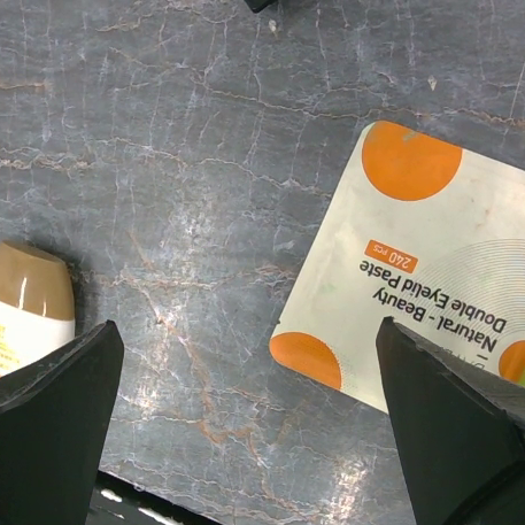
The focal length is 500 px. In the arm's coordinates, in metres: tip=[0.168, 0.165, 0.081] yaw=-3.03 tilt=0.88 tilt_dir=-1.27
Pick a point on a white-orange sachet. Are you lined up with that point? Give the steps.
White-orange sachet: at (441, 259)
Where the gripper would land if lowered straight down: (286, 310)
Error right in the picture ≈ 0.064 m
Error up in the picture ≈ 0.023 m
Picture right, in the arm's axes = (cos(yaw), sin(yaw)) = (cos(-3.03), sin(-3.03)) = (-0.994, -0.111)
Picture up, in the arm's axes = (-sin(yaw), cos(yaw)) = (0.111, -0.994)
Move = error right × picture right + error up × picture up = 0.064 × (-0.994, -0.111) + 0.023 × (0.111, -0.994) = (-0.061, -0.030) m
New position = tip + move = (0.168, 0.165) + (-0.061, -0.030) = (0.107, 0.135) m
Length of the move = √((-0.061)² + (-0.030)²) = 0.068 m
Lined up (within 0.02 m)? 0.068 ≥ 0.02, so no
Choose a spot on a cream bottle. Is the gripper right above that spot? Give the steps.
Cream bottle: at (14, 316)
Where the gripper would land if lowered straight down: (286, 310)
Error right in the picture ≈ -0.120 m
Error up in the picture ≈ -0.003 m
Picture right, in the arm's axes = (cos(yaw), sin(yaw)) = (cos(-3.03), sin(-3.03)) = (-0.994, -0.111)
Picture up, in the arm's axes = (-sin(yaw), cos(yaw)) = (0.111, -0.994)
Move = error right × picture right + error up × picture up = -0.120 × (-0.994, -0.111) + (-0.003) × (0.111, -0.994) = (0.119, 0.016) m
New position = tip + move = (0.168, 0.165) + (0.119, 0.016) = (0.287, 0.181) m
Length of the move = √(0.119² + 0.016²) = 0.120 m
Lined up (within 0.02 m)? 0.120 ≥ 0.02, so no
